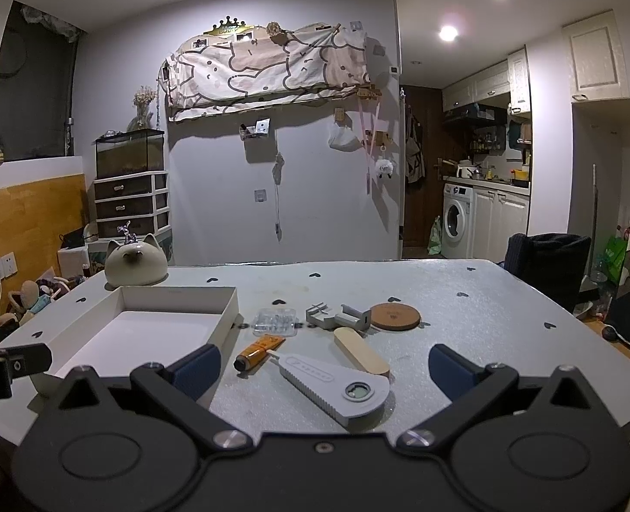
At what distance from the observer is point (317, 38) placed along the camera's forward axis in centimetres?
127.7

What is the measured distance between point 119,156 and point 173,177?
12.23 inches

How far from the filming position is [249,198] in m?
1.518

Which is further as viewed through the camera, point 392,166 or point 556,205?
point 556,205

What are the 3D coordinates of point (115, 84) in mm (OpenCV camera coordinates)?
(-1085, -934, 1311)

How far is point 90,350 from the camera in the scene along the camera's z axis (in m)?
0.442

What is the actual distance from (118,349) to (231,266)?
0.457 meters

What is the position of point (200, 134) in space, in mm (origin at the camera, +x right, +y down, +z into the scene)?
(-560, -594, 1417)

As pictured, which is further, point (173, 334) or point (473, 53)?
point (473, 53)

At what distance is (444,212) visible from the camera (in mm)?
3308

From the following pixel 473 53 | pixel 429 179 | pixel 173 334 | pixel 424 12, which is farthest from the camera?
pixel 429 179

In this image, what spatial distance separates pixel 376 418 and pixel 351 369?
8.4 centimetres

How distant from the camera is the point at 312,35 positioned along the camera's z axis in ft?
4.184

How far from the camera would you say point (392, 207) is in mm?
1534

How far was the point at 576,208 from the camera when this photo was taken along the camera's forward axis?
1.424 m

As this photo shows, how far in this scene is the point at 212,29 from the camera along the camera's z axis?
1.266m

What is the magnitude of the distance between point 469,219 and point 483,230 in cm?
27.4
